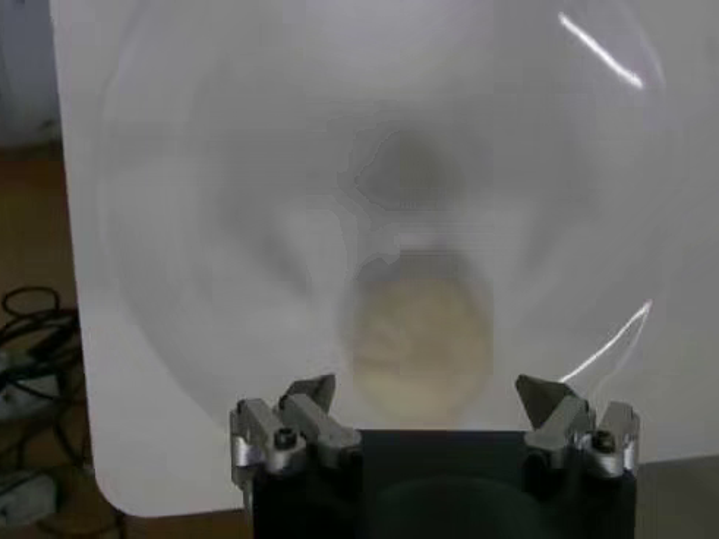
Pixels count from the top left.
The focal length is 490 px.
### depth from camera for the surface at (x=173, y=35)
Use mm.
257 millimeters

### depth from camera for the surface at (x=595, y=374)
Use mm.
298 millimeters

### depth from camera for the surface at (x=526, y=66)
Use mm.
276 millimeters

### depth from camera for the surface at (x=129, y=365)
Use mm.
295 millimeters

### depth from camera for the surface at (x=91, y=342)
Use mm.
292 millimeters

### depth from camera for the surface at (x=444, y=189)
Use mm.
285 millimeters

